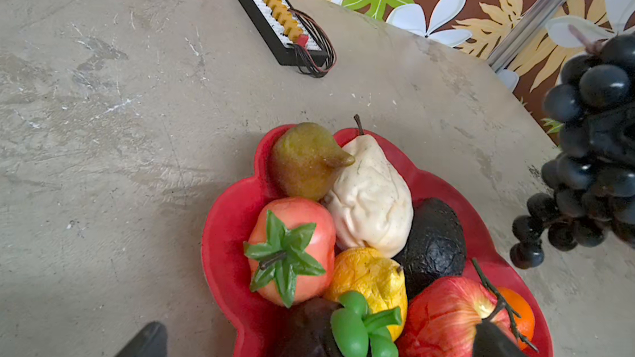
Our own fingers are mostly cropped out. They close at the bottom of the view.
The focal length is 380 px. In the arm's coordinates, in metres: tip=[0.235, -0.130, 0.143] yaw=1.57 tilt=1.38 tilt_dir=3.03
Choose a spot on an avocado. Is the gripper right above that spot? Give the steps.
Avocado: pixel (432, 245)
Going straight down, the gripper lands: below the image
Gap right in the image ≈ 0.141 m
Gap up in the image ≈ 0.126 m
Image right, in the arm's axes = (cos(yaw), sin(yaw)) = (cos(1.57), sin(1.57)) = (0.001, 1.000)
Image up, in the arm's axes = (-sin(yaw), cos(yaw)) = (-1.000, 0.001)
Move = gap right * image right + gap up * image up = 0.141 * (0.001, 1.000) + 0.126 * (-1.000, 0.001) = (-0.126, 0.141) m
Target = tip + move = (0.235, -0.130) + (-0.126, 0.141) = (0.109, 0.011) m
Length of the move = sqrt((-0.126)^2 + 0.141^2) = 0.189 m
Lined up (within 0.02 m)? 0.189 >= 0.02, so no
